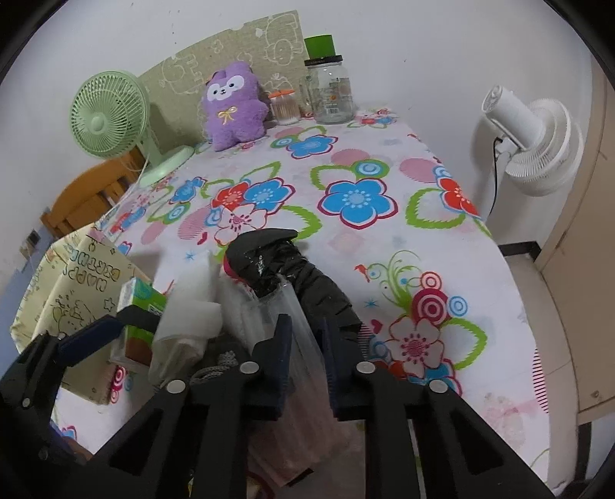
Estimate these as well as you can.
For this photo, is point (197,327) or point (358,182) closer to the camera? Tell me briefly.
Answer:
Of point (358,182) and point (197,327), the one nearer the lens is point (197,327).
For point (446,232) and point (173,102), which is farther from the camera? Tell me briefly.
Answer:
Looking at point (446,232) and point (173,102), the one further back is point (173,102).
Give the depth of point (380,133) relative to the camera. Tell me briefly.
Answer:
Point (380,133) appears at a camera distance of 13.3 in.
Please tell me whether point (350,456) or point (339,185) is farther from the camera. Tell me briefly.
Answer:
Comparing how far point (350,456) and point (339,185) are from the camera, the farther is point (339,185).
